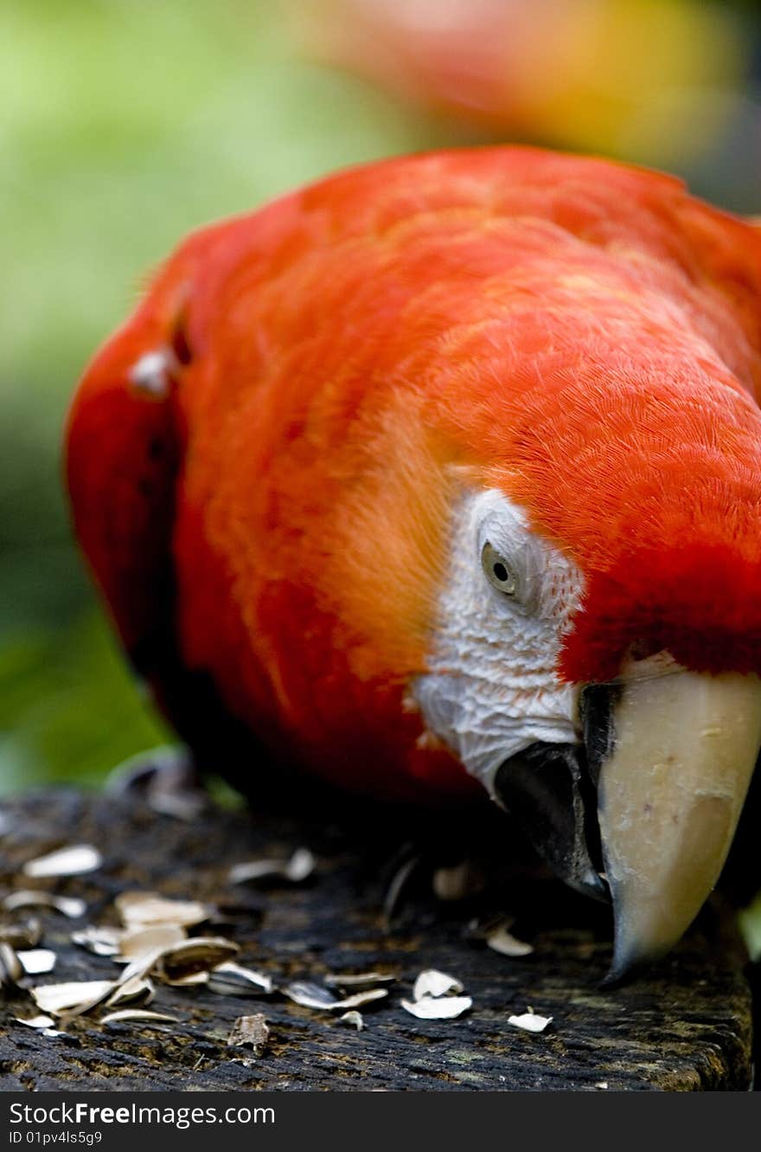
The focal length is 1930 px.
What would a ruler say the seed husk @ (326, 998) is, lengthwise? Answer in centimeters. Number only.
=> 1.5
